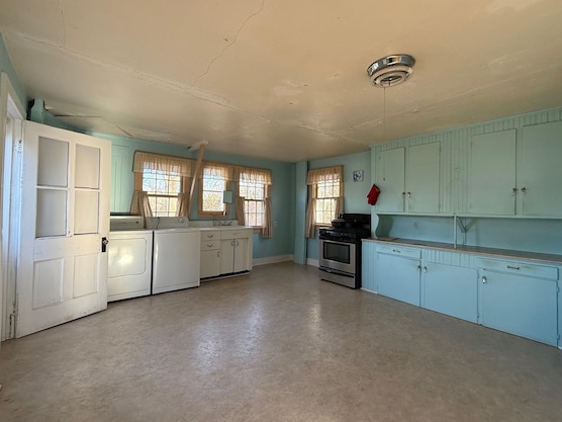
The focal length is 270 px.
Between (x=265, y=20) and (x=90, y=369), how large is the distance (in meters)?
2.91

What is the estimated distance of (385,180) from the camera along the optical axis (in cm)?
448

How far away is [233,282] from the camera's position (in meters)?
4.94

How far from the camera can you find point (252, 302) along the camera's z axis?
12.9 ft

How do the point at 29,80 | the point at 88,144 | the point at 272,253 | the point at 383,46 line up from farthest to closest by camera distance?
1. the point at 272,253
2. the point at 88,144
3. the point at 29,80
4. the point at 383,46

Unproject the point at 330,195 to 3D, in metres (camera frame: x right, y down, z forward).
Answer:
(1.07, -0.34, 5.99)

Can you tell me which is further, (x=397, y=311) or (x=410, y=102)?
(x=397, y=311)

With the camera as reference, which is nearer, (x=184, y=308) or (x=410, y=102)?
(x=410, y=102)

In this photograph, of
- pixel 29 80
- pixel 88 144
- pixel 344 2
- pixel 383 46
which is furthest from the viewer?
pixel 88 144

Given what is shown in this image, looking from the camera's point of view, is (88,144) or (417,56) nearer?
(417,56)

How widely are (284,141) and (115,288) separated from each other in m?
3.34

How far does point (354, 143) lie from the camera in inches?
185

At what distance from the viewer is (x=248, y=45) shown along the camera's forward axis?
1.91 meters

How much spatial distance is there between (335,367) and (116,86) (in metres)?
3.25

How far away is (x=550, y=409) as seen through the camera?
6.32ft

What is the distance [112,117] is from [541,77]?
4.59 meters

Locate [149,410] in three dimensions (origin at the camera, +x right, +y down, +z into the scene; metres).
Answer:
(-0.87, 1.30, 1.85)

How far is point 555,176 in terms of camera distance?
296cm

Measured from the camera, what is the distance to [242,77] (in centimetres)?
239

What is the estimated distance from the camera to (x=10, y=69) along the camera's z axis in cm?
219

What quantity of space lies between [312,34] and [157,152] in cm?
394

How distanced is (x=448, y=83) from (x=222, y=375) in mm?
3139

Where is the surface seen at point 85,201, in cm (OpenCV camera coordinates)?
(-233, -11, 327)
